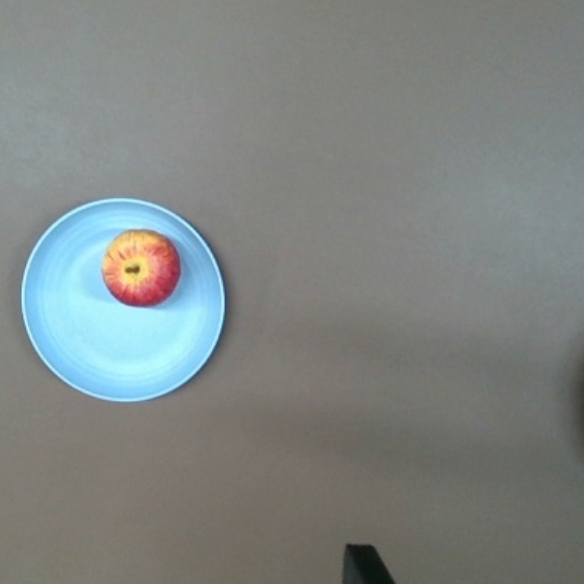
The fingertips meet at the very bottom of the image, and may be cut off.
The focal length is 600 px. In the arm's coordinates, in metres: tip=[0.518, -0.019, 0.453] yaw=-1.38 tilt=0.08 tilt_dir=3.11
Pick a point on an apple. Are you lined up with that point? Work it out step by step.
Apple: pixel (140, 268)
Where the gripper would land: (202, 340)
Error right in the image ~ -0.054 m
Error up in the image ~ 0.074 m
Image right, in the arm's axes = (cos(yaw), sin(yaw)) = (cos(-1.38), sin(-1.38)) = (0.190, -0.982)
Image up, in the arm's axes = (-sin(yaw), cos(yaw)) = (0.982, 0.190)
Move = error right * image right + error up * image up = -0.054 * (0.190, -0.982) + 0.074 * (0.982, 0.190) = (0.062, 0.067) m
Goal = tip + move = (0.518, -0.019) + (0.062, 0.067) = (0.580, 0.048) m
Distance to move = sqrt(0.062**2 + 0.067**2) = 0.091 m
Lined up (within 0.02 m)? 0.091 >= 0.02, so no
